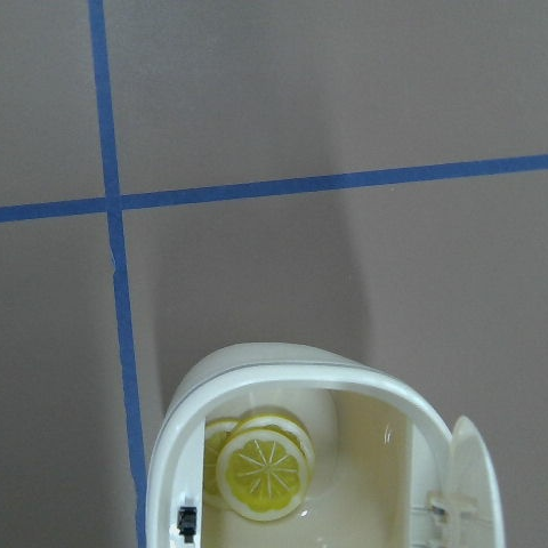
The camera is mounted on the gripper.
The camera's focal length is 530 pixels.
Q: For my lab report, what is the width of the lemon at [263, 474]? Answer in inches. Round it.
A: 2 in
